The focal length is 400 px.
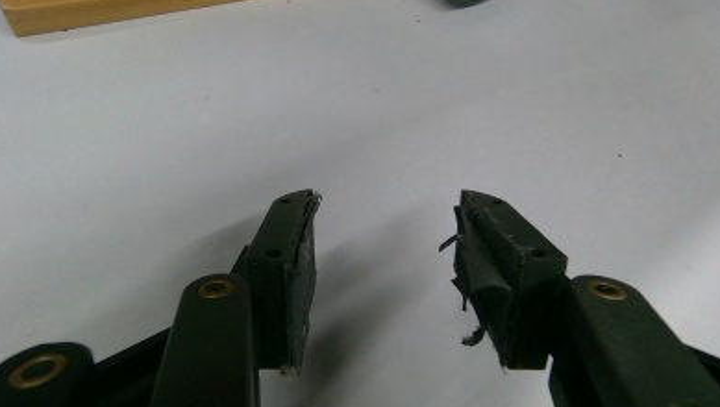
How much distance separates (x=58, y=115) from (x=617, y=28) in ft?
0.919

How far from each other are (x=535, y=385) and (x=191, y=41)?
0.165 meters

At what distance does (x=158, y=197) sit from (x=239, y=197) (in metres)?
0.023

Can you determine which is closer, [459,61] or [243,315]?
[243,315]

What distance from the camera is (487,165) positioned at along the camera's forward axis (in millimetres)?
158

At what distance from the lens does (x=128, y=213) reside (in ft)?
0.369

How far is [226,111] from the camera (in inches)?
5.39

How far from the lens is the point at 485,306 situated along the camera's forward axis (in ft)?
0.256

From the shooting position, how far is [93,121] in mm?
122

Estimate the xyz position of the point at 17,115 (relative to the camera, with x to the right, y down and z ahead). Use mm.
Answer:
(-102, -26, 117)

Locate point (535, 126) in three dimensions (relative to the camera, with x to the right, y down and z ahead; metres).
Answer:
(0.077, -0.034, 0.176)

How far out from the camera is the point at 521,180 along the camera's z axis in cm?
15.9

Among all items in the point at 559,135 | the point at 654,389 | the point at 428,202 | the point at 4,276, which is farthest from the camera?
the point at 559,135

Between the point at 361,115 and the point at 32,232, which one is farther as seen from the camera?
the point at 361,115

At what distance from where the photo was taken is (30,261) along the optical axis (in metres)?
0.100

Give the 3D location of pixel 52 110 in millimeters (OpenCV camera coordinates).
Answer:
(-94, -29, 120)

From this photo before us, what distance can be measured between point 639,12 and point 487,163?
191 mm

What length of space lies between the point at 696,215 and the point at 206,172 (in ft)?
0.666

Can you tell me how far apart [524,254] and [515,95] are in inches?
5.13

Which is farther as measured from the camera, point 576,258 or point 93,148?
point 576,258

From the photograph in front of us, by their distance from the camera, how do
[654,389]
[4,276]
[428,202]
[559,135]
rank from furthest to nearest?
1. [559,135]
2. [428,202]
3. [4,276]
4. [654,389]

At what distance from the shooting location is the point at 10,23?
0.125 meters

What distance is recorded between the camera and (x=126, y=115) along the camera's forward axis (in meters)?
0.126
